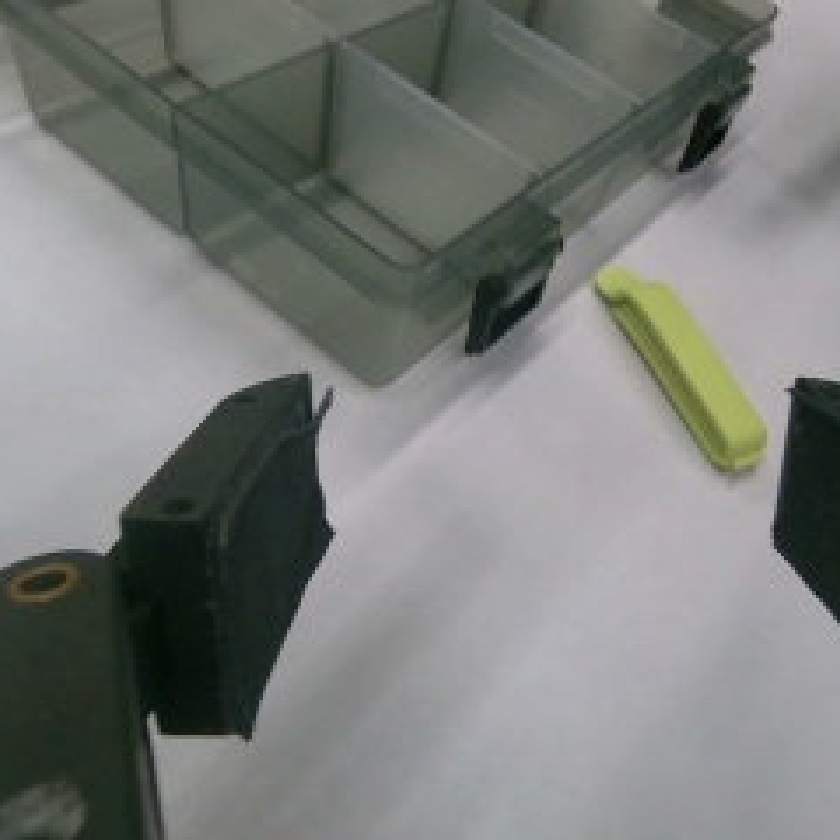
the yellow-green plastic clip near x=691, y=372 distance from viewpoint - 190 mm
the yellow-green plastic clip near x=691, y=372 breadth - 15 mm
